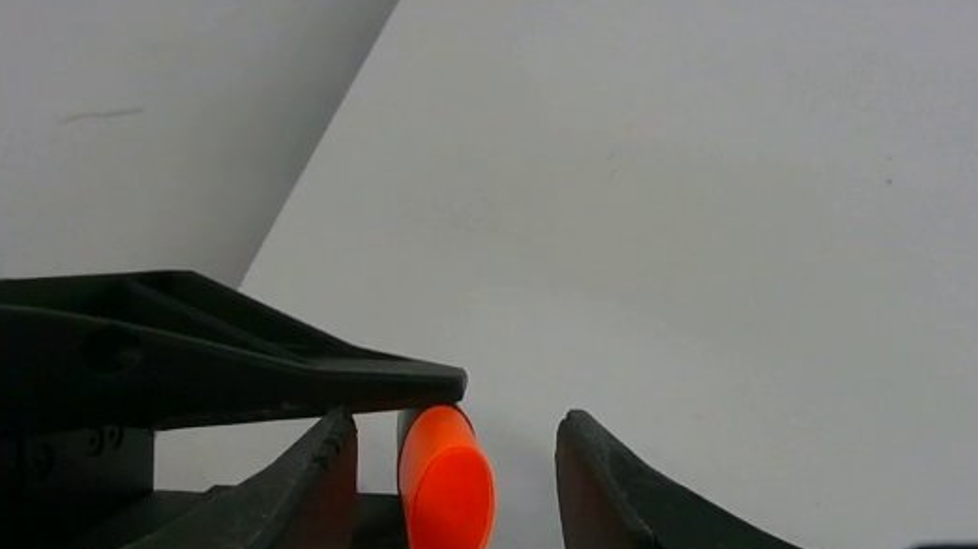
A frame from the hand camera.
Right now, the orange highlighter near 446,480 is 1.5 centimeters from the gripper tips.
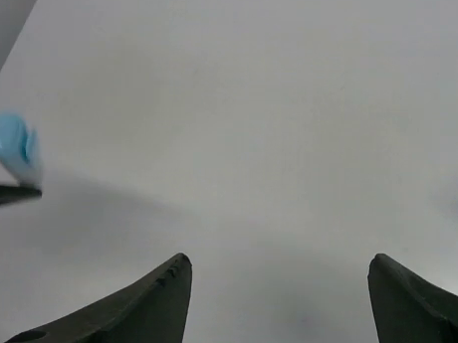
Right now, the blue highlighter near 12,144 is 15.4 centimeters from the gripper tips.
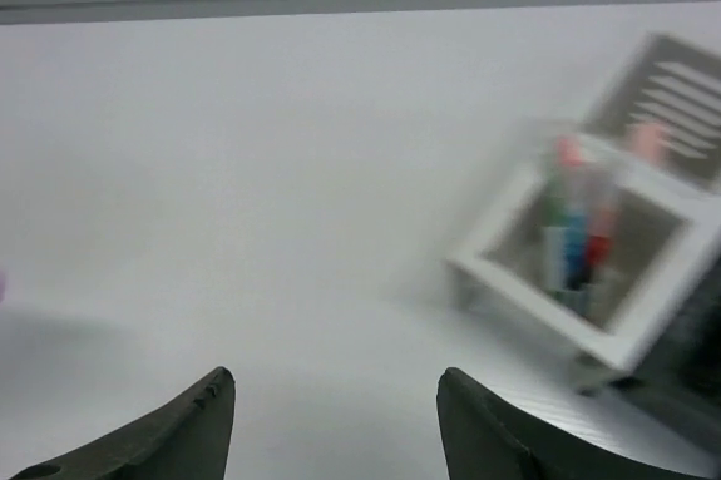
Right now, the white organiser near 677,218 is 21.6 centimeters from the gripper tips.
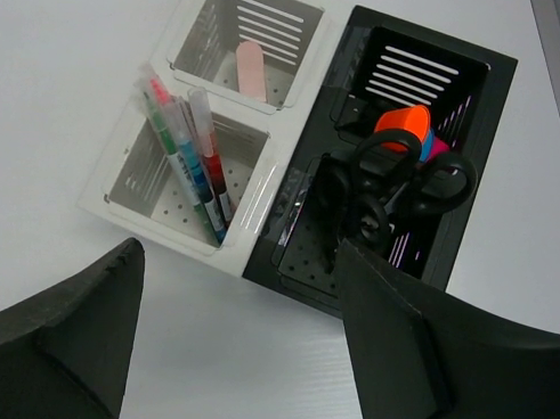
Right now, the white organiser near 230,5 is 22.7 centimeters from the gripper tips.
